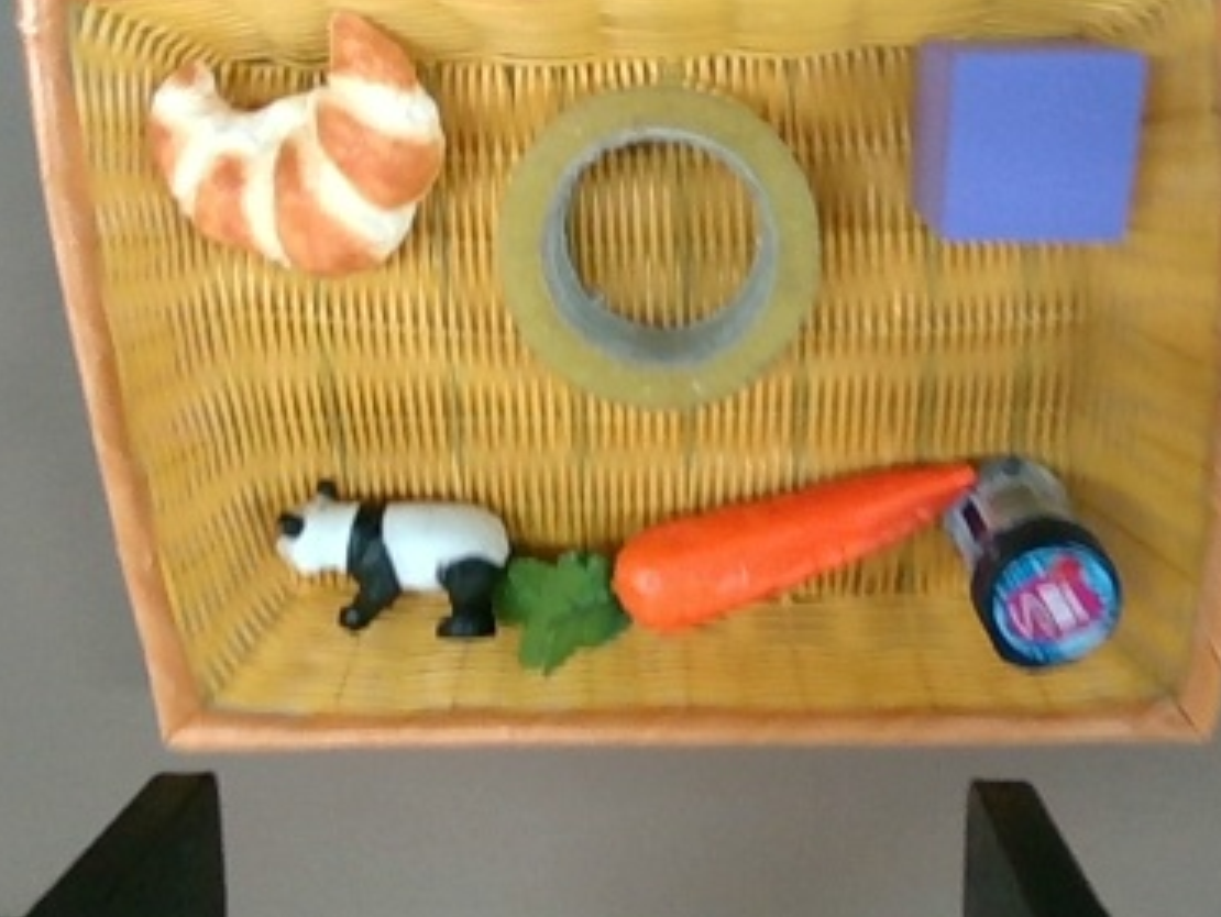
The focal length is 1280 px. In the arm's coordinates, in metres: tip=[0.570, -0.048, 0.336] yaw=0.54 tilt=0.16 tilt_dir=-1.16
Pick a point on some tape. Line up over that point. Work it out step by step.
Tape: at (651, 367)
Where the gripper would land: (662, 336)
Error right in the picture ≈ -0.003 m
Error up in the picture ≈ -0.007 m
Picture right, in the arm's axes = (cos(yaw), sin(yaw)) = (cos(0.54), sin(0.54)) = (0.858, 0.514)
Picture up, in the arm's axes = (-sin(yaw), cos(yaw)) = (-0.514, 0.858)
Move = error right * picture right + error up * picture up = -0.003 * (0.858, 0.514) + (-0.007) * (-0.514, 0.858) = (0.001, -0.008) m
New position = tip + move = (0.570, -0.048) + (0.001, -0.008) = (0.571, -0.056) m
Length of the move = sqrt(0.001^2 + (-0.008)^2) = 0.008 m
Lined up already (within 0.02 m)? 0.008 < 0.02, so yes
